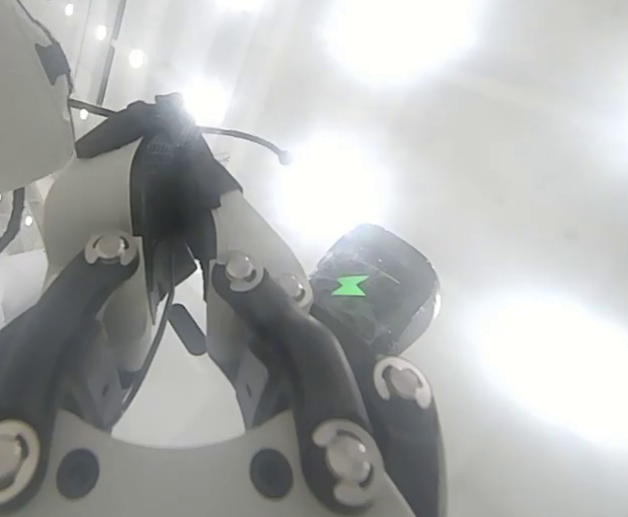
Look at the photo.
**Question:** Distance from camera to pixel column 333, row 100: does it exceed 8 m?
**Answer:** no

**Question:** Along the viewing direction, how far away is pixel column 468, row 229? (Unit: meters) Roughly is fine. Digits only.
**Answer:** 4.0

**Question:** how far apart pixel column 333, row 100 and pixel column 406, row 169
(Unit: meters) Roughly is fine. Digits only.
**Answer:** 0.9

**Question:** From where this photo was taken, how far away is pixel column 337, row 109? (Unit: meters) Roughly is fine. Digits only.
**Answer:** 4.3

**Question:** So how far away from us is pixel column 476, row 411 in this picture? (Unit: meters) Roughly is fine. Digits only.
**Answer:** 4.3

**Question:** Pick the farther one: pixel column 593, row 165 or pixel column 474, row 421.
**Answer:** pixel column 474, row 421

